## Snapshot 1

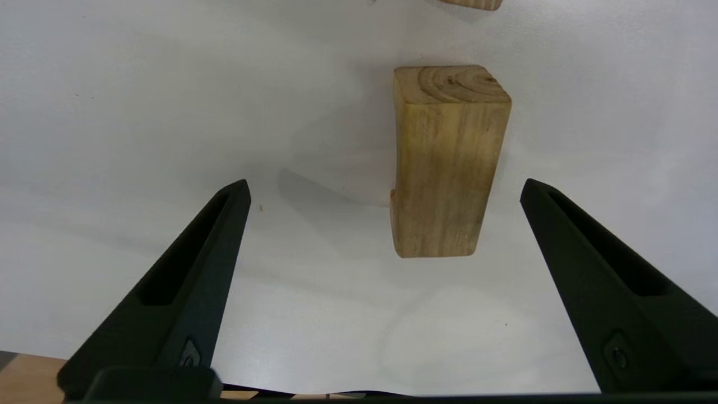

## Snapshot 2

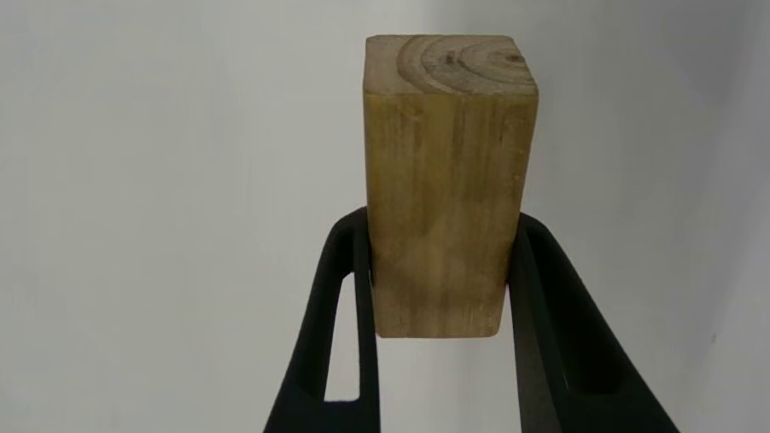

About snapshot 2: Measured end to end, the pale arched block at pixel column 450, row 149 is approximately 65 mm.
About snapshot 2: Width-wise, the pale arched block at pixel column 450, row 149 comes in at 30 mm.
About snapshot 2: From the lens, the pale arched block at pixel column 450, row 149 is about 99 mm away.
